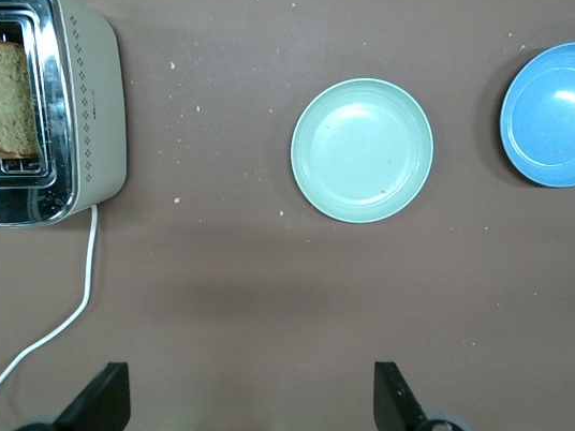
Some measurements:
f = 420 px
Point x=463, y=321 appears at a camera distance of 66.5 centimetres.
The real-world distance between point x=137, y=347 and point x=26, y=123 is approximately 38.1 centimetres.
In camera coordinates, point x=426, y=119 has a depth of 56.8 centimetres.
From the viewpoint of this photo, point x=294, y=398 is 67.7 centimetres away.
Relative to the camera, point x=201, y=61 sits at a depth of 56.0 centimetres.
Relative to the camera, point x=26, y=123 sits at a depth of 40.5 centimetres.
